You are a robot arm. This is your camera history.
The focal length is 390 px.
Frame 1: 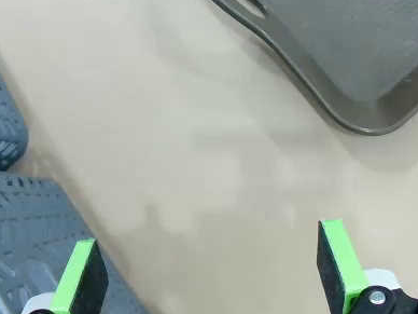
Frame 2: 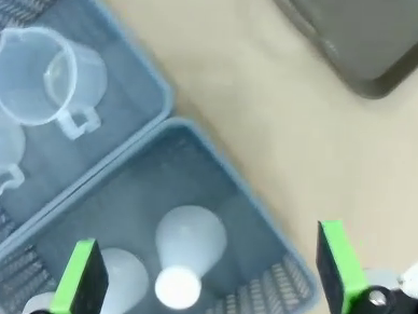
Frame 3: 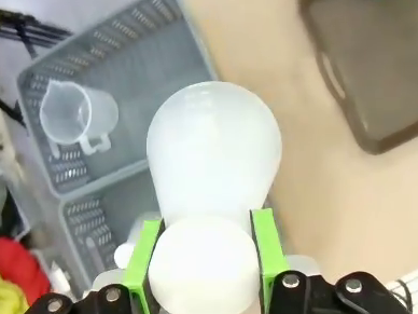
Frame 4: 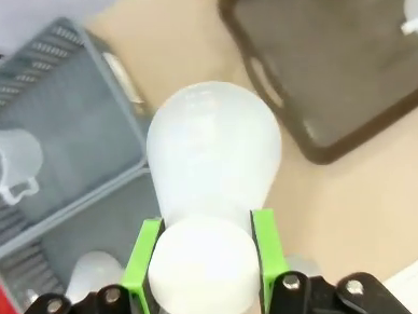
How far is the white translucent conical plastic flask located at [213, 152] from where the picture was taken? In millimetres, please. Around 176 mm.
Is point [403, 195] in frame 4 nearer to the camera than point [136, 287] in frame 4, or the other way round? Point [136, 287] in frame 4.
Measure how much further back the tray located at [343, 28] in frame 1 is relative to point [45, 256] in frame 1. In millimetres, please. Around 52 mm.
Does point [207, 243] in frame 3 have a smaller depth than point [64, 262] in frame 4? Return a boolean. True
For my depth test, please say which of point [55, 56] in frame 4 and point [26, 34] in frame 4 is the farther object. Point [26, 34] in frame 4.
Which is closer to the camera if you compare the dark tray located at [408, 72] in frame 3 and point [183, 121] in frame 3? Point [183, 121] in frame 3.
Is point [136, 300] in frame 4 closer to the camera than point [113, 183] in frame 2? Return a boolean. True
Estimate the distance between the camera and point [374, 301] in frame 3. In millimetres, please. Around 96 mm.
